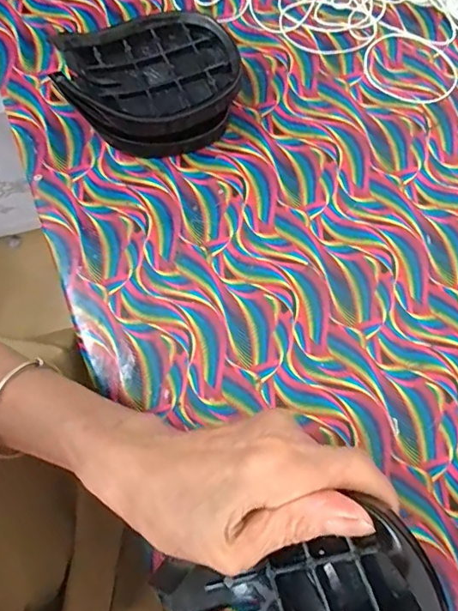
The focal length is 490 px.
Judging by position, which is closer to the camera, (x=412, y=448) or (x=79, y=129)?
(x=412, y=448)

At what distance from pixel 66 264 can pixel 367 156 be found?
0.832 feet

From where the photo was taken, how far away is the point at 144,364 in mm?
354

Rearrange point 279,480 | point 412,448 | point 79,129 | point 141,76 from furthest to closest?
point 79,129 > point 141,76 > point 412,448 > point 279,480

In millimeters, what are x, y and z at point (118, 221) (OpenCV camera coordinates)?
(-86, -67, 381)

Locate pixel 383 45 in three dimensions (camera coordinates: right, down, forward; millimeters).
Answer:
(138, -233, 411)

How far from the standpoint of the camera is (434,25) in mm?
415

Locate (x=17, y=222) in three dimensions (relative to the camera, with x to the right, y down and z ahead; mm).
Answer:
(-463, -185, 1075)

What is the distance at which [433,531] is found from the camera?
1.046 ft

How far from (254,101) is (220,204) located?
0.099 meters

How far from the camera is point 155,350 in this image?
35.6cm

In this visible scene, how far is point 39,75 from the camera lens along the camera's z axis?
41.6 centimetres

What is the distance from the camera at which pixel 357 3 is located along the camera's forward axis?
42.2cm

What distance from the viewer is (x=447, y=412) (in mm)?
333

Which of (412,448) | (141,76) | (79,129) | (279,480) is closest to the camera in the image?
(279,480)

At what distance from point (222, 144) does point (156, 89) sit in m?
0.067

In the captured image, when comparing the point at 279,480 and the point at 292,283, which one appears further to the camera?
the point at 292,283

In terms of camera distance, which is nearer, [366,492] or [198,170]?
[366,492]

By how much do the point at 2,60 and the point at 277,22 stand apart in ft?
0.812

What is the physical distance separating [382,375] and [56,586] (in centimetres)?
27.4

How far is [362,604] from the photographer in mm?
213

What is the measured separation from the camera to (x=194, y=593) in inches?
9.79

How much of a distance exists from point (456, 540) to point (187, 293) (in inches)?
9.54
